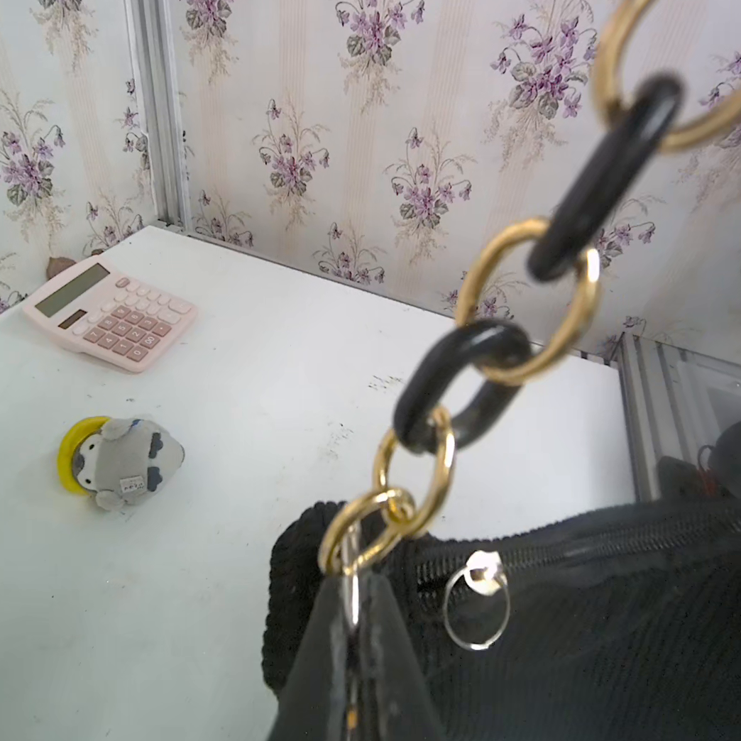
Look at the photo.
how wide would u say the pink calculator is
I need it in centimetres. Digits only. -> 15.5
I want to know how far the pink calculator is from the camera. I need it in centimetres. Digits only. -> 53.5
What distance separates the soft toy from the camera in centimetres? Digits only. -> 35.8
